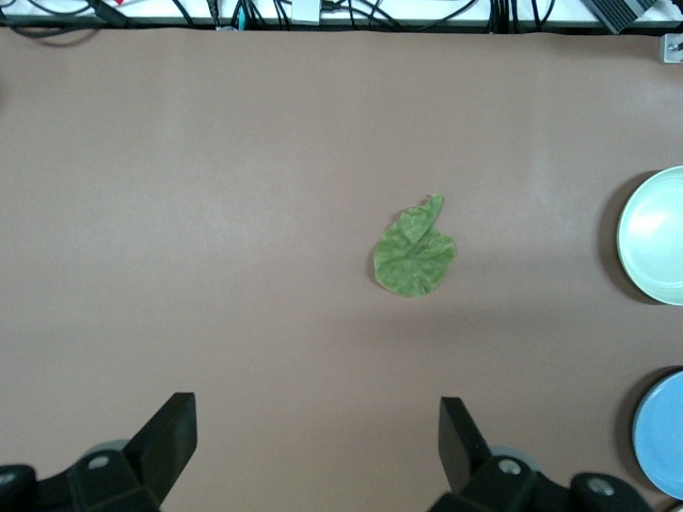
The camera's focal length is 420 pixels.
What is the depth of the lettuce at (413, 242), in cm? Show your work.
Real span ≈ 10.1 cm
Opposite edges: (390, 226), (447, 266)
Span in pixels = √((447 − 390)² + (266 − 226)²) = 70 px
Depth = focal length × real span ÷ span in pixels = 420 × 10.1 ÷ 70 = 60.6 cm
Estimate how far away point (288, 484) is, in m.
0.593
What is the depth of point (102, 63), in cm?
56.8
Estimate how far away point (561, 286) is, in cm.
60.6
